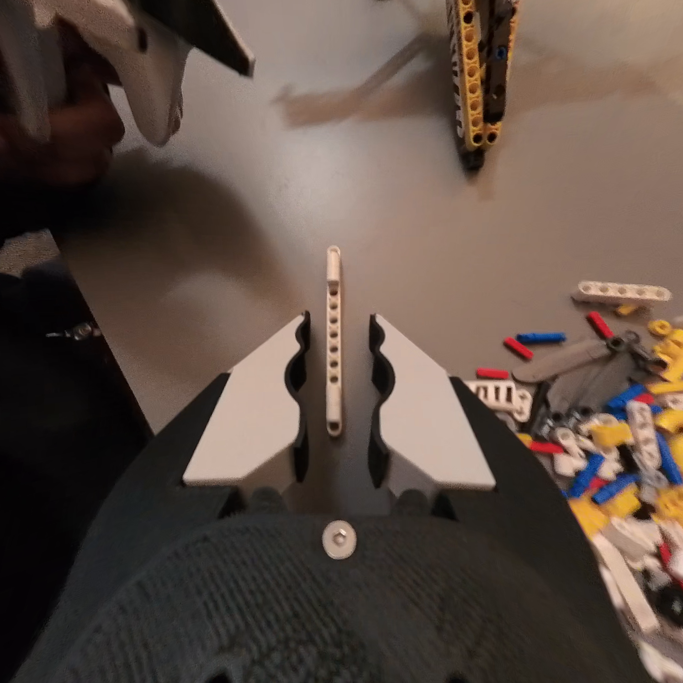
Measured from the camera, the grey table at x=368, y=206 is 18 cm away.
Measured from the camera, the spot at pixel x=587, y=142 is 18 cm away.
Measured from the camera, the white perforated toy beam at x=333, y=347 is 16 cm away.
Measured from the camera, the spot at pixel x=361, y=226 is 17 cm away.
Measured from the camera, the spot at pixel x=613, y=471 is 14 cm away.
Measured from the camera, the spot at pixel x=113, y=160 is 19 cm away.
From the viewpoint of this photo, the spot at pixel x=149, y=350 is 17 cm away.
The range from the camera to the spot at pixel x=369, y=361 is 16 cm.
